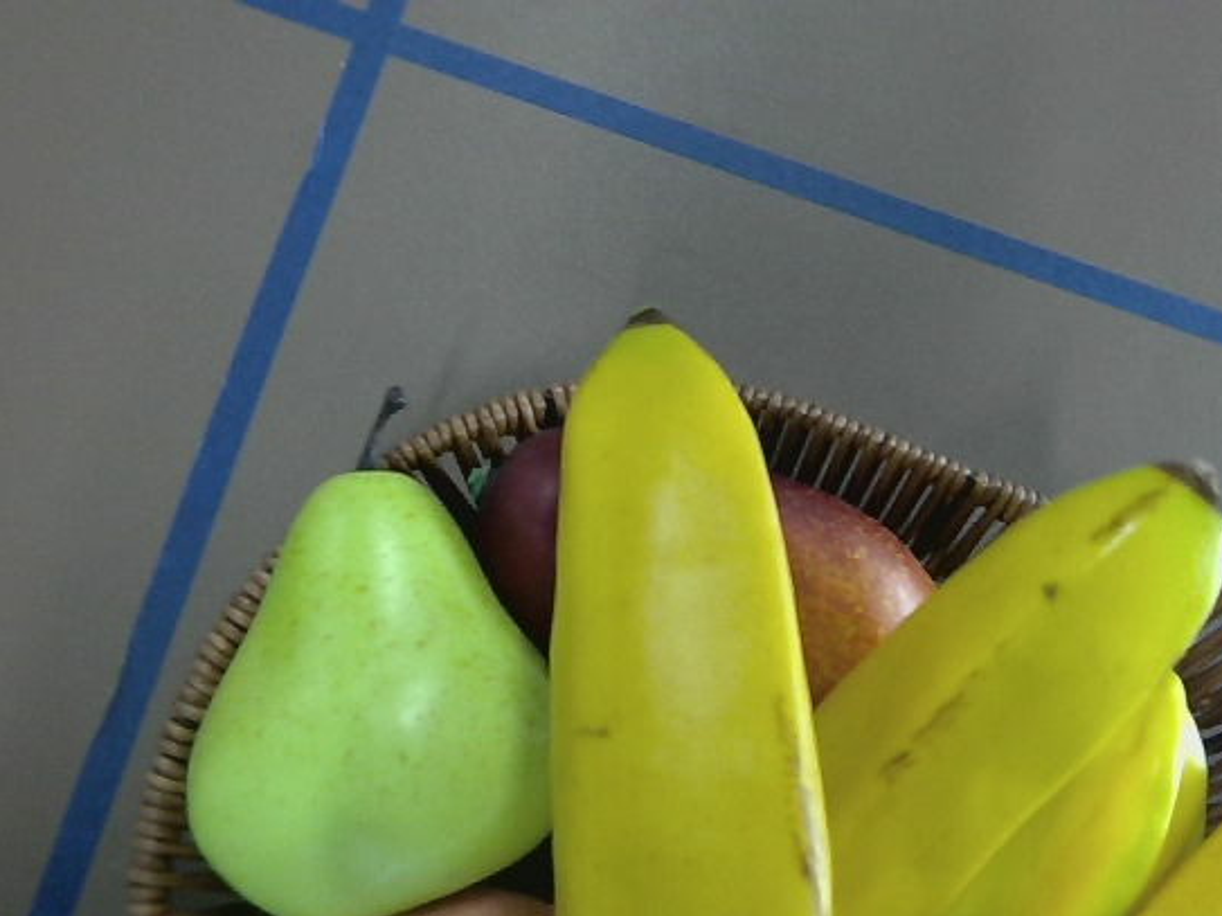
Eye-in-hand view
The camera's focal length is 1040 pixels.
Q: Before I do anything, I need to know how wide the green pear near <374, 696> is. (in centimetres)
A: 6.9 cm
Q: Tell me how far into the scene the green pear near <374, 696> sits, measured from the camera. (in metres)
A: 0.182 m
